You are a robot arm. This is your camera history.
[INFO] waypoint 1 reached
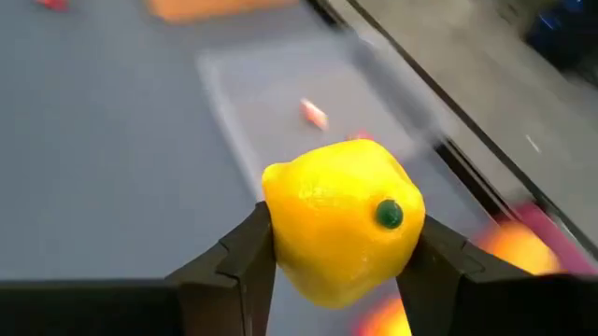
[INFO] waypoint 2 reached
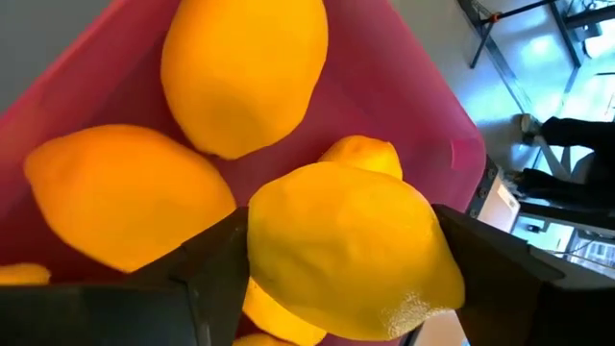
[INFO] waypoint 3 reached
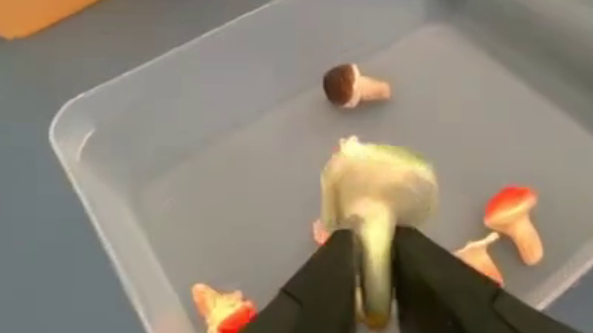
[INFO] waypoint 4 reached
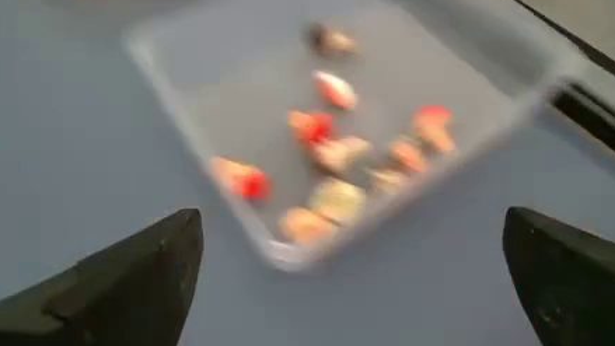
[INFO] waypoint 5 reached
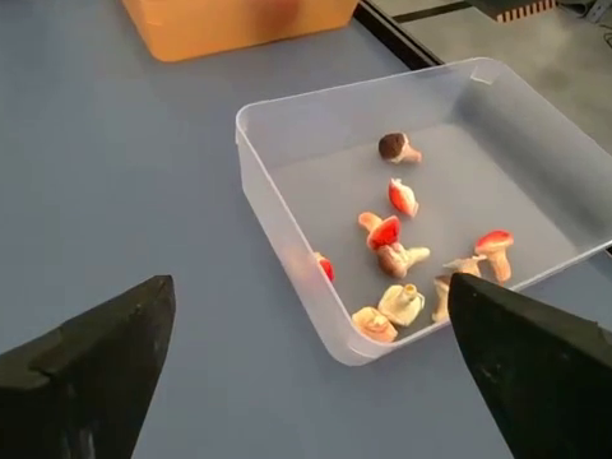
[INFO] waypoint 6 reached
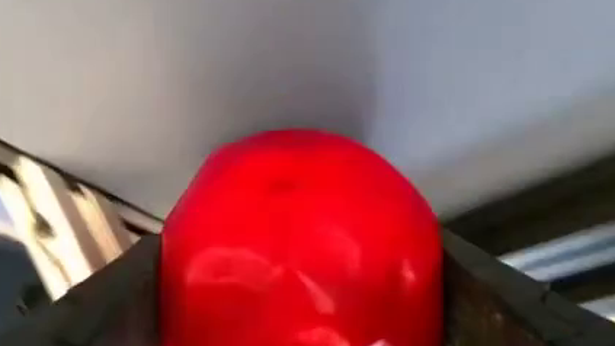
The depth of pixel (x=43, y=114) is 106 mm.
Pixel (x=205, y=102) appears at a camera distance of 109 mm.
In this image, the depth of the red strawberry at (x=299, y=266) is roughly 80 mm.
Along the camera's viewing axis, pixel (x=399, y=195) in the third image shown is 112 mm out.
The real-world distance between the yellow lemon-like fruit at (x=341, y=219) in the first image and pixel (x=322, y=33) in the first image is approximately 482 mm.
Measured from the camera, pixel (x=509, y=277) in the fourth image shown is 293 mm away.
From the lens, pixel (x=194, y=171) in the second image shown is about 123 mm away.
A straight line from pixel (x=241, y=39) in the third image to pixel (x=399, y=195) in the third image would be 161 mm long.
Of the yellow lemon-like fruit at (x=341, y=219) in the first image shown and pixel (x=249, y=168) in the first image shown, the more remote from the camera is pixel (x=249, y=168) in the first image shown.
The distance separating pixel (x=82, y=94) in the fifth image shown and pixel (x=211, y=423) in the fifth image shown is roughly 306 mm.
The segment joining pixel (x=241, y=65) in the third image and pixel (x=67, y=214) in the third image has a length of 126 mm.
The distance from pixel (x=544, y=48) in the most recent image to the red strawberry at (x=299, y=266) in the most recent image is 72 mm.
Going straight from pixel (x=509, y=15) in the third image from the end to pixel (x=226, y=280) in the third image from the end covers 279 mm.
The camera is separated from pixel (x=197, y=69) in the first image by 411 mm.
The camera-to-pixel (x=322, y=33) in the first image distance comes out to 498 mm.
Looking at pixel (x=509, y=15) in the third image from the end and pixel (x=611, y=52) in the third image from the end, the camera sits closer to pixel (x=509, y=15) in the third image from the end.
